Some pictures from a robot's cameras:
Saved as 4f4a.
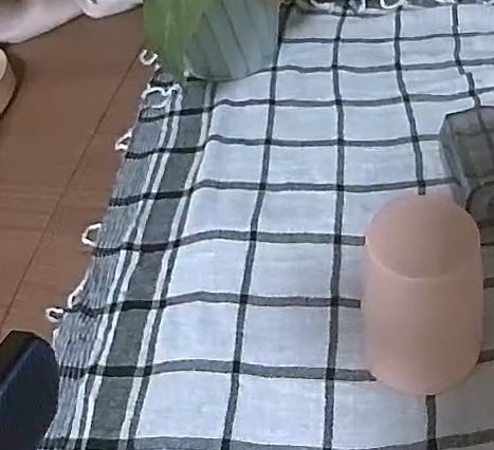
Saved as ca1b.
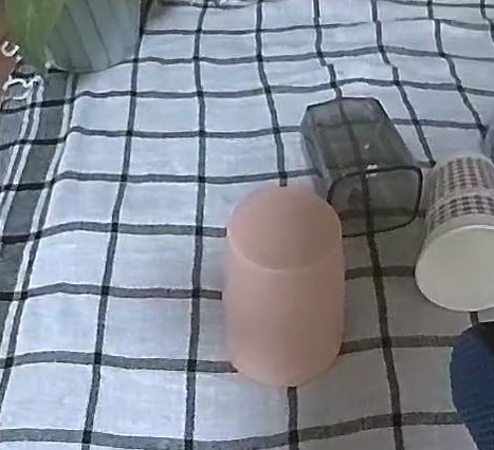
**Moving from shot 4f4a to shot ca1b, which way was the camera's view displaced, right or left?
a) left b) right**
b

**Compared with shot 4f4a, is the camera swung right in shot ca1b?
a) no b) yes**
b

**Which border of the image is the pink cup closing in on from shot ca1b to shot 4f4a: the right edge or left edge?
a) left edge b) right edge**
b

